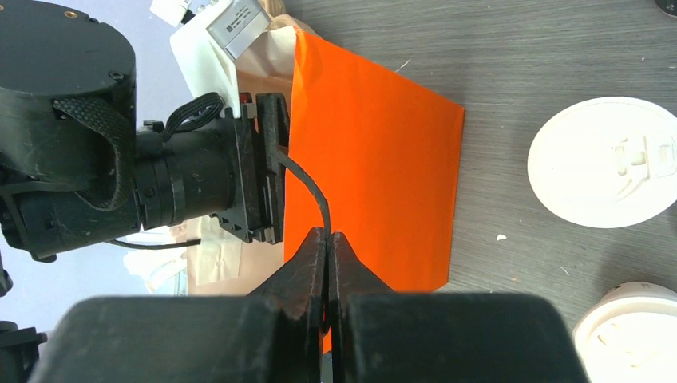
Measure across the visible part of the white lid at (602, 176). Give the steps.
True span: about 8.6 cm
Opposite edges: (602, 98), (602, 227)
Span in pixels = 227 - 98 = 129 px
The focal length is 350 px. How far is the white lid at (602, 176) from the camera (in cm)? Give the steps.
Distance = focal length * true span / span in pixels = 350 * 8.6 / 129 = 23.3 cm
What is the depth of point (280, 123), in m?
0.222
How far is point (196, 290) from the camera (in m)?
0.260
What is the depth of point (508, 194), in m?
0.371
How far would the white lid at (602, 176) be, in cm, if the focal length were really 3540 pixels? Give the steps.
Distance = focal length * true span / span in pixels = 3540 * 8.6 / 129 = 236.0 cm
